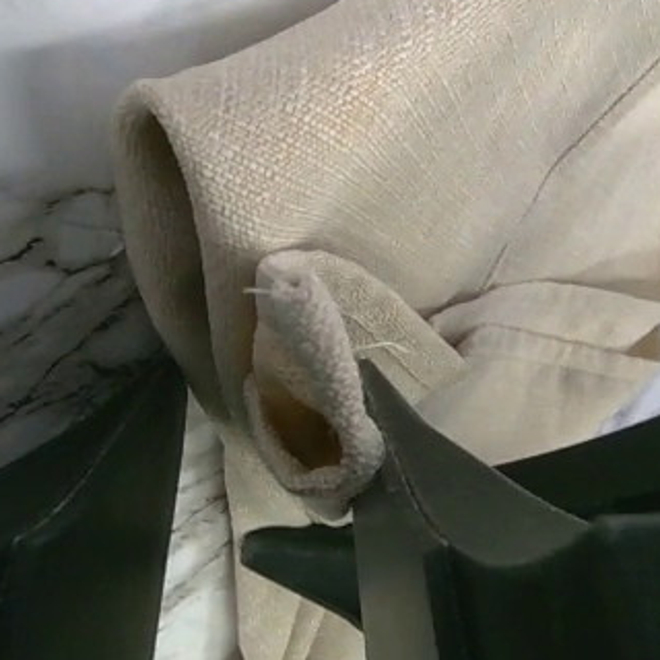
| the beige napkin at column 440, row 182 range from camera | 6.6 inches |
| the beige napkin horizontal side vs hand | Right |
